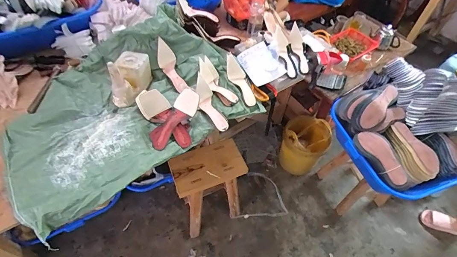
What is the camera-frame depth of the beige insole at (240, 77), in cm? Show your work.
Edge pixels: (226, 58), (256, 103)
Real span across the line of sight: about 23.2 cm
Apparent span = sqrt((256 - 226)^2 + (103 - 58)^2) = 54 px
Focal length: about 270 px
Depth = focal length * real span / apparent span = 270 * 23.2 / 54 = 116.0 cm
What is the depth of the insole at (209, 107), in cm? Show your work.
Edge pixels: (198, 73), (227, 129)
Real span across the line of sight: about 24.0 cm
Apparent span = sqrt((227 - 198)^2 + (129 - 73)^2) = 63 px
Depth = focal length * real span / apparent span = 270 * 24.0 / 63 = 102.9 cm
